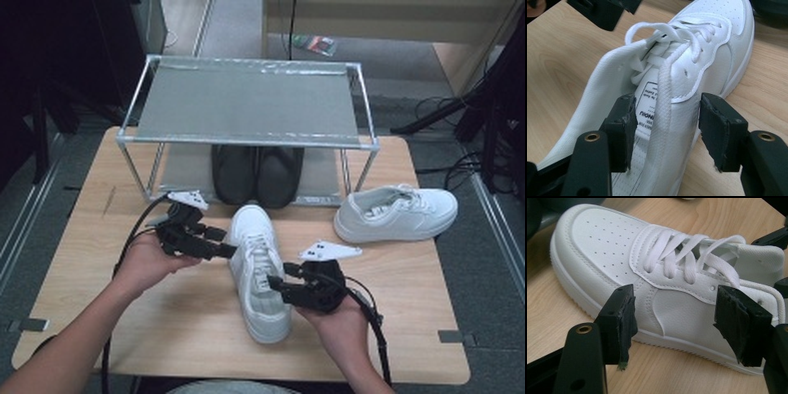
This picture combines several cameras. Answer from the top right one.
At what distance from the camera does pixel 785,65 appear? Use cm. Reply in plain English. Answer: Measured from the camera, pixel 785,65 is 19.5 cm away.
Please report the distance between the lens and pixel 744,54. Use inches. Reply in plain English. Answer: Pixel 744,54 lies at roughly 6.9 in from the camera.
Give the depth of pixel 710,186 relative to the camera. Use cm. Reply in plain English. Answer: The distance between the lens and pixel 710,186 is 15.1 cm.
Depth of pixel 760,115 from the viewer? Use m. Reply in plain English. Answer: Pixel 760,115 is at a depth of 0.172 m.
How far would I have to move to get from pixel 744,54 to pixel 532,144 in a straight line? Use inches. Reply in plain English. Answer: The straight-line distance between pixel 744,54 and pixel 532,144 is 10.5 in.
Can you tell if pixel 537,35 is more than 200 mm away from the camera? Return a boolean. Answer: True
